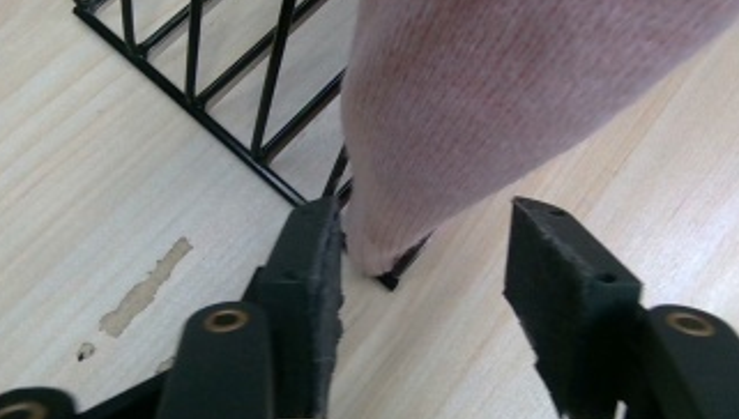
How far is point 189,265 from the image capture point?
171mm

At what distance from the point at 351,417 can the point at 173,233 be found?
0.086 meters

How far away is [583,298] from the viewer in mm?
73

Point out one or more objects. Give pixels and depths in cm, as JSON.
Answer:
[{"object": "cloth", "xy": [537, 58], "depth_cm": 6.6}]

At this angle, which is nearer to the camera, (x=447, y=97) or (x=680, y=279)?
(x=447, y=97)

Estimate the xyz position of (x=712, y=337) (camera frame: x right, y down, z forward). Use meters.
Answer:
(0.046, 0.017, 0.065)

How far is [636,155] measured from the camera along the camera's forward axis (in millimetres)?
185

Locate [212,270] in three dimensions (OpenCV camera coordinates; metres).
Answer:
(-0.053, 0.021, 0.171)

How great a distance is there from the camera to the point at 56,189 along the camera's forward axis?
17.8cm

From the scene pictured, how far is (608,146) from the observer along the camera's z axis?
18.6 cm

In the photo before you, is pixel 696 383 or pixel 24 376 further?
pixel 24 376

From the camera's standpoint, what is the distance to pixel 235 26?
0.644 ft

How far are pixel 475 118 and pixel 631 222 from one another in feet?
0.423

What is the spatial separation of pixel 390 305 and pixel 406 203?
0.242ft

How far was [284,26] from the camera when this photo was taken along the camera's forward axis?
0.438 ft

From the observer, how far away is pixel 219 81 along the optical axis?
0.610ft

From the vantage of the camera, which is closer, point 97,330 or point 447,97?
point 447,97
